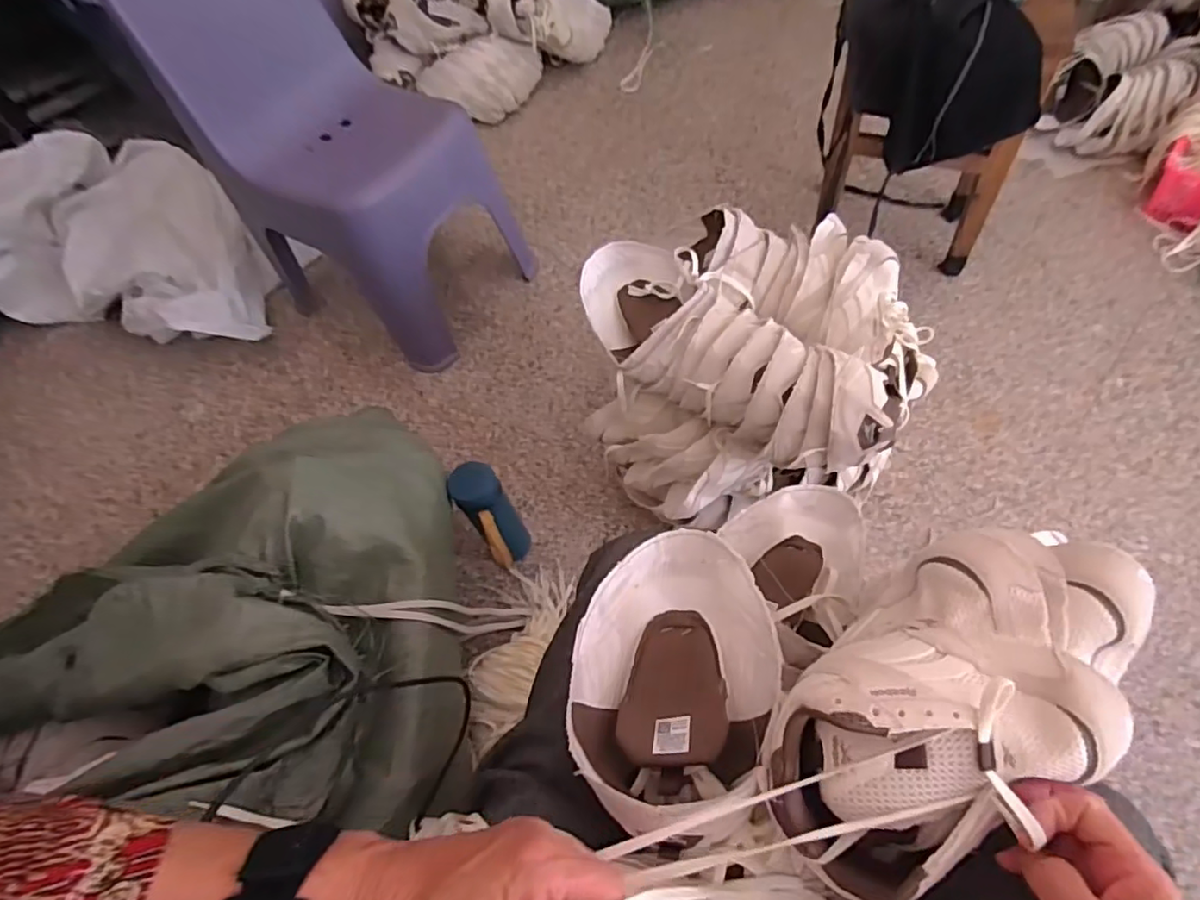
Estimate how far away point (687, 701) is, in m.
0.40
